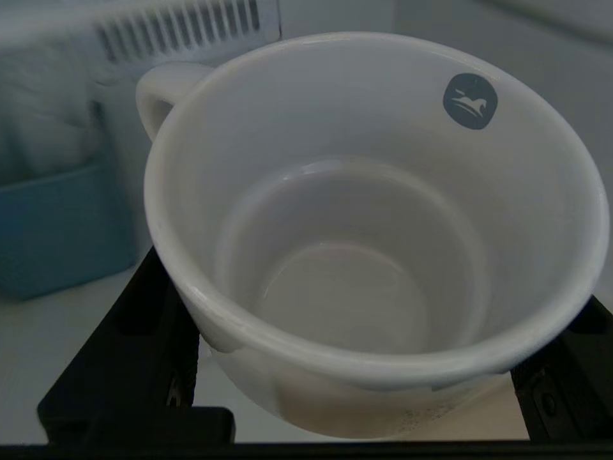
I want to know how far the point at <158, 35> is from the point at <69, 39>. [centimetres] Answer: 4.7 centimetres
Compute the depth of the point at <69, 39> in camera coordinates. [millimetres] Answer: 229 millimetres
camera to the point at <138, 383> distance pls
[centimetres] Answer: 6.7 centimetres
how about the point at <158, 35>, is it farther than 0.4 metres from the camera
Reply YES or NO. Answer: NO
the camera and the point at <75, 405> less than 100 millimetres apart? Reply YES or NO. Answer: YES
